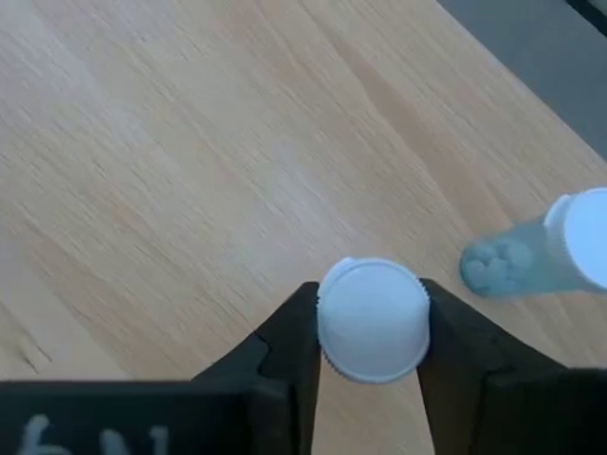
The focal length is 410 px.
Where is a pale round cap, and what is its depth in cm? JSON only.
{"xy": [372, 295], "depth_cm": 9.6}
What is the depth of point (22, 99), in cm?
16.2
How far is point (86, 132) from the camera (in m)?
0.162
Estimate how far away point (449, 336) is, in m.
0.075
